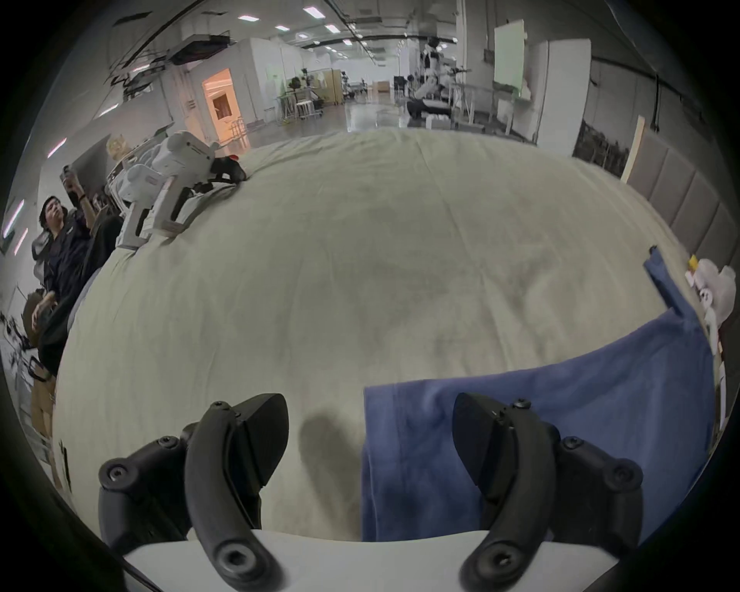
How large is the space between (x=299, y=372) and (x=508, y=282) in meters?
0.175

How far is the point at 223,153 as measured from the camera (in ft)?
10.284

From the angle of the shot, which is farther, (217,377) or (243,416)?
(217,377)

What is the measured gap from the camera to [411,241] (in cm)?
19.6

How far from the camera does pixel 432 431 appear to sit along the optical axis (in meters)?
0.101

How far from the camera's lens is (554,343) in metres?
0.123

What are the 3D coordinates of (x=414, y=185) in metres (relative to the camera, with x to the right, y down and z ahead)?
(0.059, -0.149, 0.266)

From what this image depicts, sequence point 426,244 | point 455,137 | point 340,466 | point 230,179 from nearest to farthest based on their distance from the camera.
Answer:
point 340,466 → point 426,244 → point 230,179 → point 455,137

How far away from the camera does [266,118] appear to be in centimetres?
395.2

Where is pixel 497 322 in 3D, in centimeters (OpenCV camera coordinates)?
(9.2, 1.8, 14.0)

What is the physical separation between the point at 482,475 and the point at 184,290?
0.971ft

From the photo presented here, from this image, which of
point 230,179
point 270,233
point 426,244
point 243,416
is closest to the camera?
point 243,416

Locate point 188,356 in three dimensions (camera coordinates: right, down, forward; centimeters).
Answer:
(-15.5, 5.1, 14.0)

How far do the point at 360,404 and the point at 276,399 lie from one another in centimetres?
4.7

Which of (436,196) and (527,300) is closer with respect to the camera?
(527,300)

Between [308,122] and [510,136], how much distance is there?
367.8 cm

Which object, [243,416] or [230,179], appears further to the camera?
[230,179]

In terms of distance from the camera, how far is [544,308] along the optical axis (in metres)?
0.141

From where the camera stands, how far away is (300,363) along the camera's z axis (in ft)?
0.439

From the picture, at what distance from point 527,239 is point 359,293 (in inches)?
7.45

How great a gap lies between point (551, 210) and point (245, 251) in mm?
407

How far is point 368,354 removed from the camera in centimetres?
13.4

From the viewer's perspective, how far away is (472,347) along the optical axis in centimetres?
13.1
